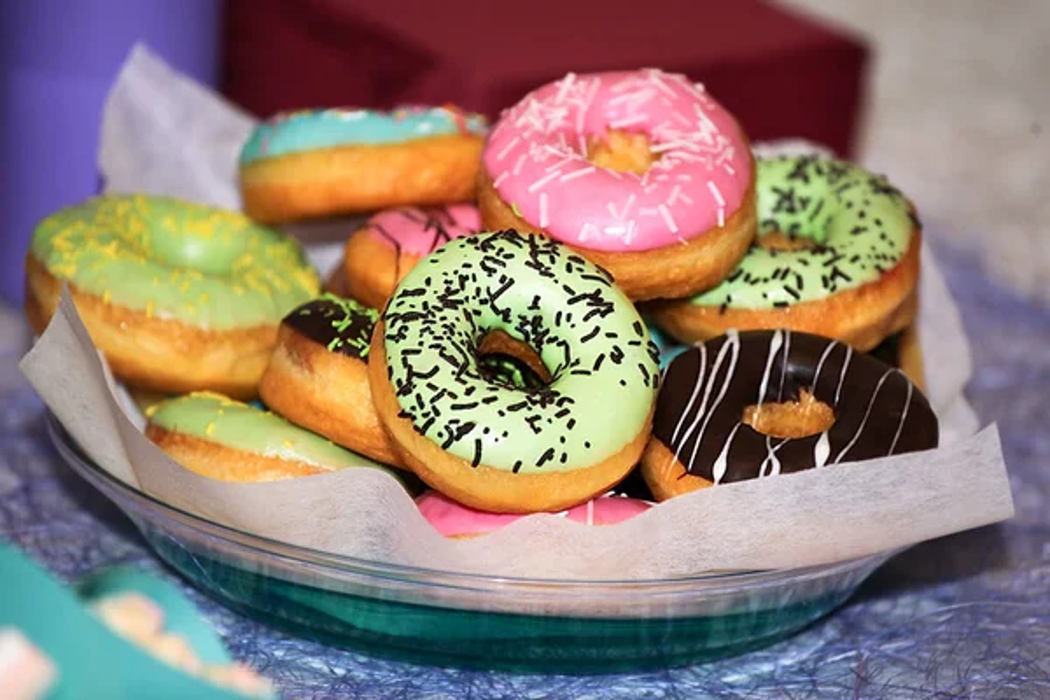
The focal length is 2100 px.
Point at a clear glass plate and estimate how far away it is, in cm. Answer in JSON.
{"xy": [476, 599], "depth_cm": 54.8}
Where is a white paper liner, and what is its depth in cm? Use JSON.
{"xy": [525, 545], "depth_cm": 55.4}
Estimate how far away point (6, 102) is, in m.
0.824
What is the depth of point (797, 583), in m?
0.574
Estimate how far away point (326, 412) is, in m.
0.603
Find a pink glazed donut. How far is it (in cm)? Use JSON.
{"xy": [627, 179], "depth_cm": 63.5}
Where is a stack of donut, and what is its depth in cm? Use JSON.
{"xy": [517, 301], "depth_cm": 60.1}
